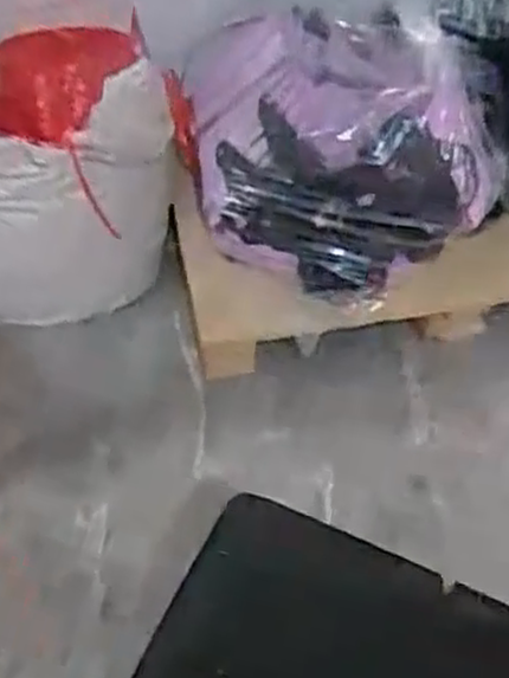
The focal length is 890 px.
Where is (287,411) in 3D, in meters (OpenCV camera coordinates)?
(0.057, 0.128, 1.573)

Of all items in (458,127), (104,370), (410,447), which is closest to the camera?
(458,127)

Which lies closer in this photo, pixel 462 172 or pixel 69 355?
pixel 462 172

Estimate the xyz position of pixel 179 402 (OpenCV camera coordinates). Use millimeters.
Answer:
(-136, 116, 1604)

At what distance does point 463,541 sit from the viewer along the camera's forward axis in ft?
4.563

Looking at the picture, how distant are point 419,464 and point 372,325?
252 millimetres

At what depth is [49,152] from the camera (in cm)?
147.9

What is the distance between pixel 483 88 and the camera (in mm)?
1505

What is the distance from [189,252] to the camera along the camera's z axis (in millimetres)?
1599

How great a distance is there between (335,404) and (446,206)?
38.1 centimetres

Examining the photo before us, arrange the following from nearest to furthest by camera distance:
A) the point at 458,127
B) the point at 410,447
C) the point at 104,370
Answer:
the point at 458,127
the point at 410,447
the point at 104,370

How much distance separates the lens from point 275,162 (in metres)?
1.442

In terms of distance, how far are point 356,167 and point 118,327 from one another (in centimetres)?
52.8

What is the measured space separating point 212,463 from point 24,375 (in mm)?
385

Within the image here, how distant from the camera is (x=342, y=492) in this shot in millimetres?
1516

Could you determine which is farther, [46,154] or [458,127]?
[46,154]

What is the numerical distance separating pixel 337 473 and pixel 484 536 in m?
0.273

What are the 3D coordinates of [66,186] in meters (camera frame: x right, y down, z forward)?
(-0.319, -0.257, 1.522)

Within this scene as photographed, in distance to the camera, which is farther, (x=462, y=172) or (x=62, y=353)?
(x=62, y=353)

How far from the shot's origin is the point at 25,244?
156.4 cm

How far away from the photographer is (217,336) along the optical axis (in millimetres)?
1604

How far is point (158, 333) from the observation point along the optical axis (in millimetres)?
1625

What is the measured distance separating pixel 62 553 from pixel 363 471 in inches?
21.41
